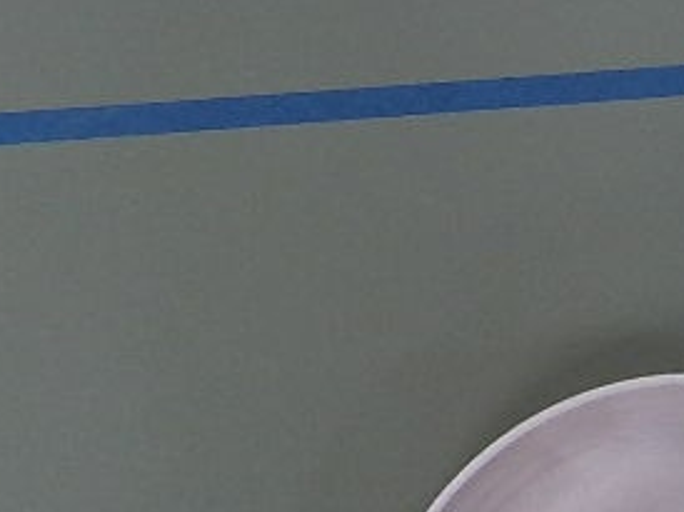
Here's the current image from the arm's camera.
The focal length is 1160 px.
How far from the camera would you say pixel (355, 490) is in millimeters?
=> It's roughly 374 mm from the lens.
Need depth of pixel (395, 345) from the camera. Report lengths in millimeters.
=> The camera is 373 mm from pixel (395, 345).
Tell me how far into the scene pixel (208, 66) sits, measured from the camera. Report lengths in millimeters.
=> Pixel (208, 66) sits about 374 mm away.
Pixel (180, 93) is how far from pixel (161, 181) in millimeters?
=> ~29 mm
